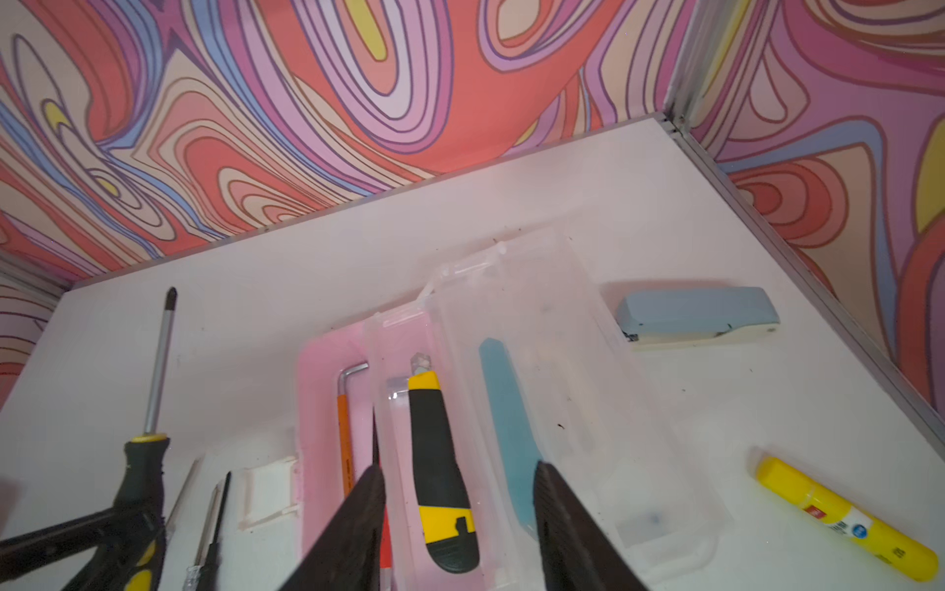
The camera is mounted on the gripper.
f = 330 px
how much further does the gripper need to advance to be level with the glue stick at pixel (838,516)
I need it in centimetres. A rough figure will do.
9 cm in the pointing direction.

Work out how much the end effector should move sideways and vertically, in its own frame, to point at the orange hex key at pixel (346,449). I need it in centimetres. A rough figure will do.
Move 12 cm to the left and 22 cm down.

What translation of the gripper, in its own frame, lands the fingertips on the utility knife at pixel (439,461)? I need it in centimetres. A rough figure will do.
Using the gripper's own axes, the move from the fingertips to the utility knife at pixel (439,461) is 1 cm to the left, 14 cm down and 12 cm forward.

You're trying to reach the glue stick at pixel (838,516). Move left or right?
Pretty sure it's right.

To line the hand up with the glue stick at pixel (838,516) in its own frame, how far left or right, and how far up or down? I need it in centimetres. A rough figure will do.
In the end effector's frame, pointing the fingers straight at the glue stick at pixel (838,516) calls for a shift of 30 cm to the right and 17 cm down.

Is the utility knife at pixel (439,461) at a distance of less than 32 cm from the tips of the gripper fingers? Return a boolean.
true

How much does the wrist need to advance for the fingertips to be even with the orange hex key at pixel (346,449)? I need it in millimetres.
Estimated 195 mm.

